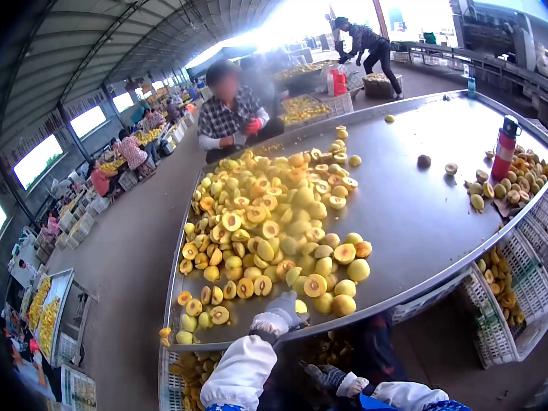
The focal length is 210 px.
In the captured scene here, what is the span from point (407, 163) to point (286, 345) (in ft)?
2.93

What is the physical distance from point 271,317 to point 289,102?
2.42m

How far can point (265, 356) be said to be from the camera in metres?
0.32

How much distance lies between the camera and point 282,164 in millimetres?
968

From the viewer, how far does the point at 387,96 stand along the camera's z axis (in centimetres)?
223.4

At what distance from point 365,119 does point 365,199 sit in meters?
0.70

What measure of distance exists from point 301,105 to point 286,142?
1187 millimetres

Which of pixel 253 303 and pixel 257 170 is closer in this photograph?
pixel 253 303

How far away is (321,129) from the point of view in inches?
47.74

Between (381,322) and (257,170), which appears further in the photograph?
(257,170)

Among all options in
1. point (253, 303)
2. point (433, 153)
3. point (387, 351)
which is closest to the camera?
point (387, 351)

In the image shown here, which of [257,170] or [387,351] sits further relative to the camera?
[257,170]

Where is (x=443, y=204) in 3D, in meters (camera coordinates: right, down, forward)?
(0.595, -0.002, 0.567)

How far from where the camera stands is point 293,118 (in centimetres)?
186.9

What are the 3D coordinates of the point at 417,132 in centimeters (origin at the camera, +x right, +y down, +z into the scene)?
(77.7, -40.2, 90.9)

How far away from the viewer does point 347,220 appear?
27.92 inches

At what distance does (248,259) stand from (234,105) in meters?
1.06

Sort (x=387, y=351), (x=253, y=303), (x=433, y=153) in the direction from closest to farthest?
(x=387, y=351)
(x=253, y=303)
(x=433, y=153)

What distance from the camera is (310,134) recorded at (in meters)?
1.22

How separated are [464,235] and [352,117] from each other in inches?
39.47

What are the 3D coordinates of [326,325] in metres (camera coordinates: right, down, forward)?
(0.119, 0.285, 0.429)

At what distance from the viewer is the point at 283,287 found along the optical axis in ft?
2.06

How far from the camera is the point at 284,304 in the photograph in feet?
1.52
